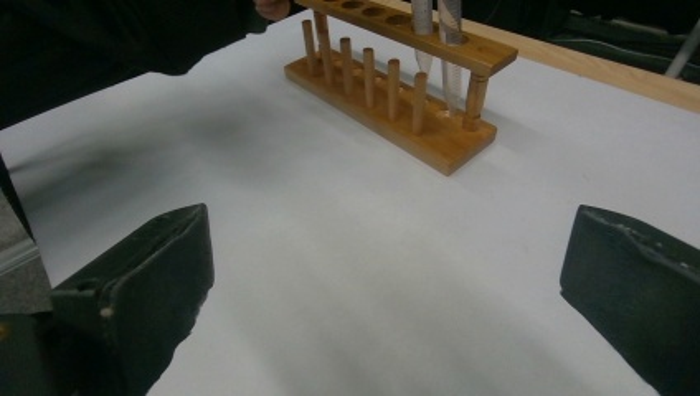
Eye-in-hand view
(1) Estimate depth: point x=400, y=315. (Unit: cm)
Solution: 22.1
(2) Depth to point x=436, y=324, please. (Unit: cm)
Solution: 21.5
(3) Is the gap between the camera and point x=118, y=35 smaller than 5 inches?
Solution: No.
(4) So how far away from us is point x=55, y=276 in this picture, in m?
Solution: 0.254
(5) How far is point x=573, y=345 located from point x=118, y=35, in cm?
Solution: 37.4
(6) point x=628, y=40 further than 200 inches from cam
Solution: No.
